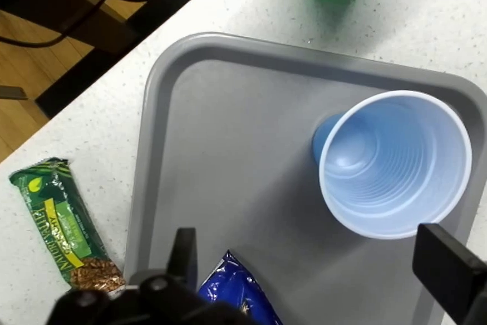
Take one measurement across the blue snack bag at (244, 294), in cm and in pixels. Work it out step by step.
Physical span ≈ 7.9 cm
Edges: (213, 271), (282, 323)
Apparent span = √((282 - 213)² + (323 - 271)²) = 86 px
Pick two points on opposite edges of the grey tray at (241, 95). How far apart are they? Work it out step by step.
Physical span ≈ 25.6 cm
Edges: (284, 324), (332, 53)
Apparent span = √((332 - 284)² + (324 - 53)²) = 275 px
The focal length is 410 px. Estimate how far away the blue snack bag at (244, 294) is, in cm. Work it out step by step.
Distance = focal length × physical span / apparent span = 410 × 7.9 / 86 = 37.7 cm
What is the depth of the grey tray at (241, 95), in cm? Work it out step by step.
Distance = focal length × physical span / apparent span = 410 × 25.6 / 275 = 38.2 cm
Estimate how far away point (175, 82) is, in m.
0.353
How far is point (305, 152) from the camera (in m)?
0.367
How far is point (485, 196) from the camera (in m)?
0.378
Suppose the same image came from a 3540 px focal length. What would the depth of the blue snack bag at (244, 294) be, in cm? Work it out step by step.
Distance = focal length × physical span / apparent span = 3540 × 7.9 / 86 = 325.2 cm
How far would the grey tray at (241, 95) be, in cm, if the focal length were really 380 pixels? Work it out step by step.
Distance = focal length × physical span / apparent span = 380 × 25.6 / 275 = 35.4 cm
